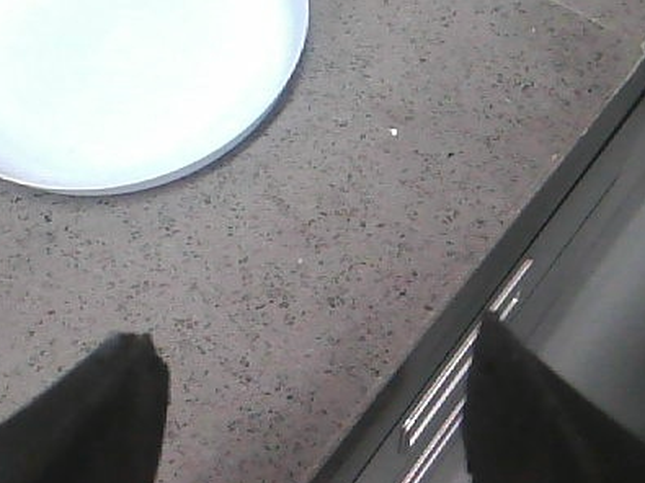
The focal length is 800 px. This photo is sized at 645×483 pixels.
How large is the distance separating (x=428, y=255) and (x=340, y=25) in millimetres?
130

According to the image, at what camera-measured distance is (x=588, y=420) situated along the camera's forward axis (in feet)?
0.305

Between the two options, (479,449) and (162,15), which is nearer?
(479,449)

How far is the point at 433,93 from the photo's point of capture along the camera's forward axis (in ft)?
1.192

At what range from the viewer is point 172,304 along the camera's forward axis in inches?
12.76

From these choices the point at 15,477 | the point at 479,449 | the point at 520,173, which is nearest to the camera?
the point at 15,477

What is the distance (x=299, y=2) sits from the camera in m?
0.373

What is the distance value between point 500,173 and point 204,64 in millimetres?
146

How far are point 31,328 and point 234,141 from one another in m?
0.113

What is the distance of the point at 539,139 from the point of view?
349 mm

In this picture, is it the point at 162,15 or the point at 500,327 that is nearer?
the point at 500,327

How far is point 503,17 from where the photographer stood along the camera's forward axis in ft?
1.250

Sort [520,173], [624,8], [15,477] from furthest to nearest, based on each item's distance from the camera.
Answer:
[624,8] > [520,173] > [15,477]

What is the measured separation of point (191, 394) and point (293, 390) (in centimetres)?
3.9

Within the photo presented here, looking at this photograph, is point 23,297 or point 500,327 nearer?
point 500,327

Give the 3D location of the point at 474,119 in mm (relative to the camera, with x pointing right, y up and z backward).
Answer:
(68, 54, -355)

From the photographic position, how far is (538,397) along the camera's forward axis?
0.098 meters

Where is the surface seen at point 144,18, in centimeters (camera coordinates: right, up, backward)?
(-8.8, 11.0, -39.2)

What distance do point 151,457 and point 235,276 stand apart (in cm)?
21.4

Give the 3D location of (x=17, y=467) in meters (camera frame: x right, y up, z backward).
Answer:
(-0.030, -0.022, -0.080)

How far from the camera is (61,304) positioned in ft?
1.073

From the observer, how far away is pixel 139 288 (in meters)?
0.328

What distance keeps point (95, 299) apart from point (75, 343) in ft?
0.063
